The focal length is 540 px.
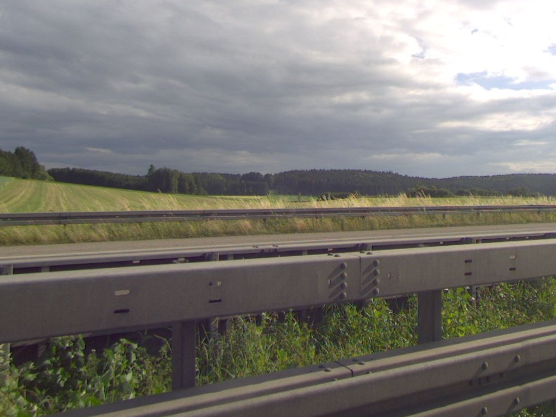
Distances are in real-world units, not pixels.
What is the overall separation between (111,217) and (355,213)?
28.0 ft

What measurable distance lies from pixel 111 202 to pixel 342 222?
755 centimetres

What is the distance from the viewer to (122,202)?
16.9 metres

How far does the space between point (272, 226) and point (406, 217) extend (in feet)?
19.1

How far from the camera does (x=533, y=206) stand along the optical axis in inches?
953

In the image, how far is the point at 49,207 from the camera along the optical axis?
567 inches

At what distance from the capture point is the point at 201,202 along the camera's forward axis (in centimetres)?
1778

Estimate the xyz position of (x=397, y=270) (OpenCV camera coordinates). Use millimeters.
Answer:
(2156, 1077, 9755)

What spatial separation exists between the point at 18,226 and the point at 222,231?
5.35m

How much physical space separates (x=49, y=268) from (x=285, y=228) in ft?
28.7

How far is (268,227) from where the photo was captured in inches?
677

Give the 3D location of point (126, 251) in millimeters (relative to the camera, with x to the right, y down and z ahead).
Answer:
(-3238, 876, 11843)

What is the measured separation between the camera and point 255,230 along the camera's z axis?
651 inches

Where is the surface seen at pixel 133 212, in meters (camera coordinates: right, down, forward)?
(-4.07, 0.10, 15.54)

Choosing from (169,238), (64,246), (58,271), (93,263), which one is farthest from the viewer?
(169,238)

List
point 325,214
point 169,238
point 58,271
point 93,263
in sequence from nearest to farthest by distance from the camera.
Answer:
point 58,271 → point 93,263 → point 169,238 → point 325,214

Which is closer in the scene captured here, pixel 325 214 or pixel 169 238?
pixel 169 238

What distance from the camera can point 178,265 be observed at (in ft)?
33.5

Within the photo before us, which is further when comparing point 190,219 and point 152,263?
point 190,219

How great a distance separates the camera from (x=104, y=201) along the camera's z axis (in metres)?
16.4

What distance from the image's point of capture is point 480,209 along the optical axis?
885 inches

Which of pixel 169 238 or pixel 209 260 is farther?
pixel 169 238

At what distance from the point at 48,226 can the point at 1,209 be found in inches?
45.2
